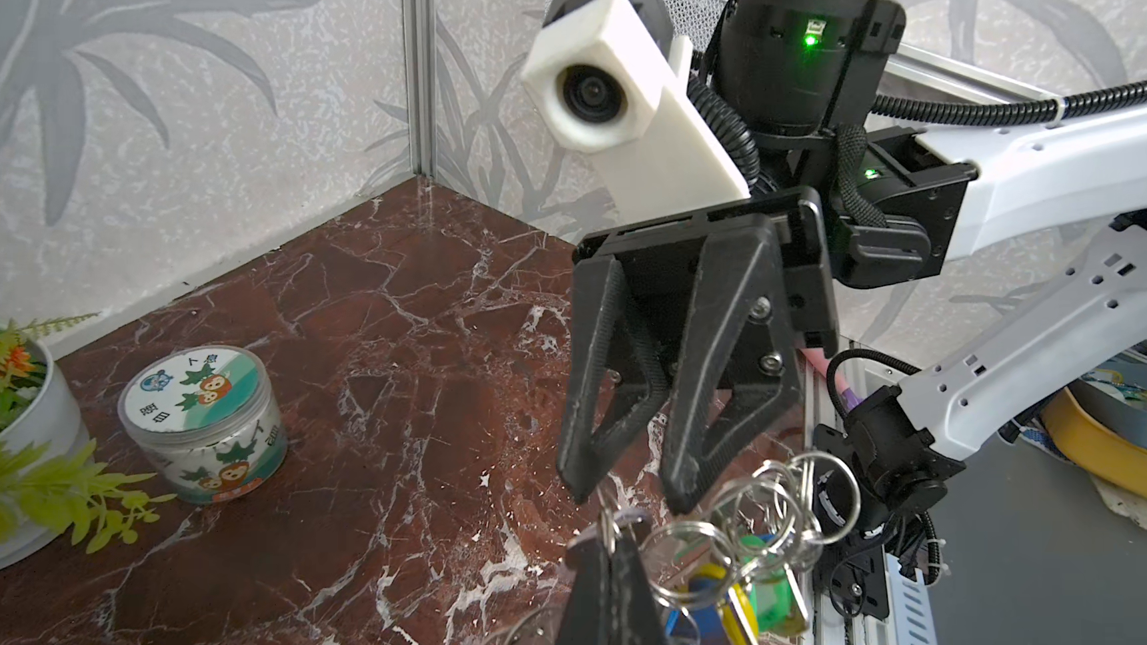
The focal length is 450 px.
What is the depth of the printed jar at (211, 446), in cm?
33.0
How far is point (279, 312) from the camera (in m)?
0.507
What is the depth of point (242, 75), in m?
0.514
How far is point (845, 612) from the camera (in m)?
0.412
